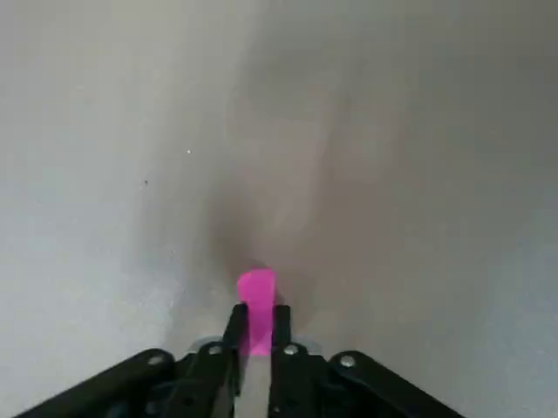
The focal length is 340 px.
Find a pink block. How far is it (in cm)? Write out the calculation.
Location: (256, 283)
Endpoints: (256, 269), (256, 354)
Size in pixels = 354 − 269 = 85 px
Physical size ≈ 3.9 cm
Distance = focal length × physical size / size in pixels = 340 × 3.9 / 85 = 15.6 cm
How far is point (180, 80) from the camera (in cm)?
14.3
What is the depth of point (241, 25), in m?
0.138
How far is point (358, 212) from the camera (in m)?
0.150
